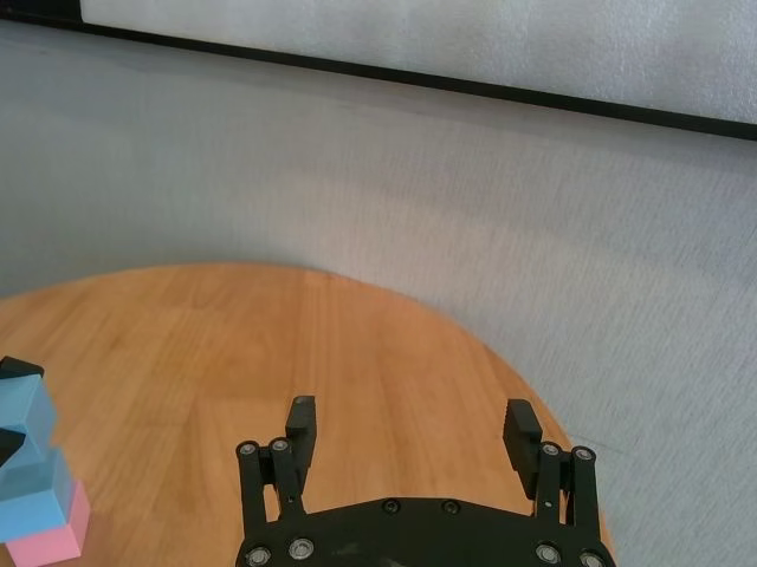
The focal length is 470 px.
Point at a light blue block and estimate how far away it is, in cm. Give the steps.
Position in the image: (27, 410)
Edges: (27, 377), (29, 463)
Size in pixels = √((29 - 27)² + (463 - 377)²) = 86 px
True size ≈ 4.0 cm
Depth = focal length · true size / size in pixels = 470 · 4.0 / 86 = 21.9 cm
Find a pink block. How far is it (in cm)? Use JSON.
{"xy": [59, 543], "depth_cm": 25.2}
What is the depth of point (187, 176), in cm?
63.7
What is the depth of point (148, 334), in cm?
45.1
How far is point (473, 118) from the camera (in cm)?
45.4
